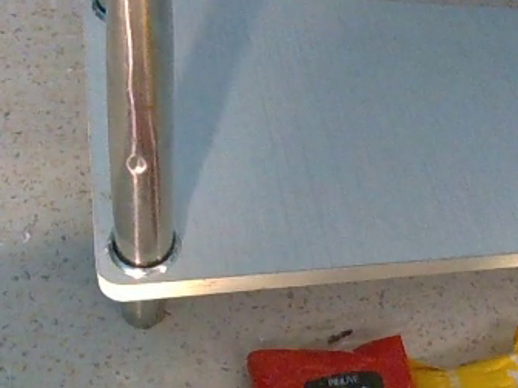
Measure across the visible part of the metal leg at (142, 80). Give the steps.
Physical size ≈ 1.9 cm
Edge pixels: (107, 81), (172, 80)
Size in pixels = √((172 − 107)² + (81 − 80)²) = 65 px
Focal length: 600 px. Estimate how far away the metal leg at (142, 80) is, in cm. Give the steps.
Depth = focal length × physical size / size in pixels = 600 × 1.9 / 65 = 17.5 cm
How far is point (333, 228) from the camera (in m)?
0.29
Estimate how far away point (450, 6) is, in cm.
40.9
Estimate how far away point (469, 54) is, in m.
0.39
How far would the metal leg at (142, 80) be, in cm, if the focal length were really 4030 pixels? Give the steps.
Depth = focal length × physical size / size in pixels = 4030 × 1.9 / 65 = 117.8 cm
